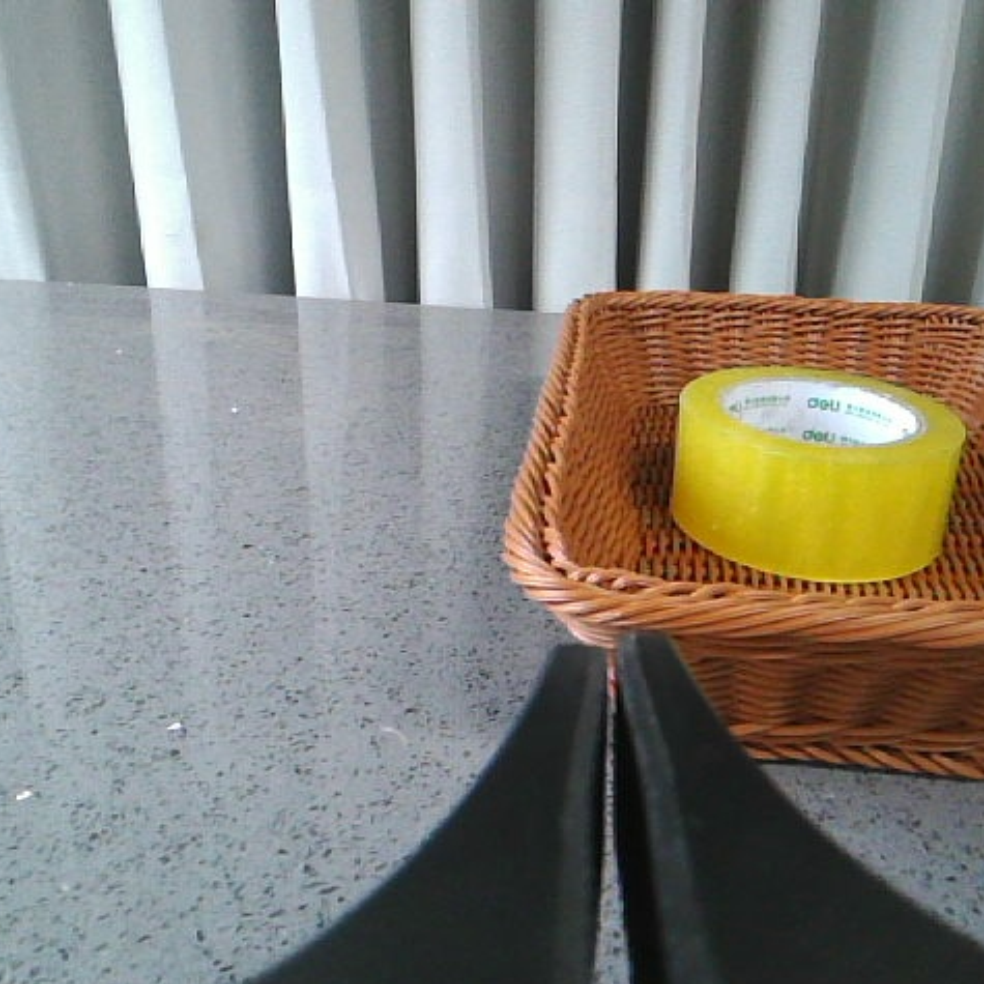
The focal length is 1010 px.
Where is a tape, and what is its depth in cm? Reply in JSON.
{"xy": [817, 475], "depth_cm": 35.5}
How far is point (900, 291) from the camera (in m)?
0.758
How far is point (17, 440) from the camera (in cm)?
49.3
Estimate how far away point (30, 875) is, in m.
0.245
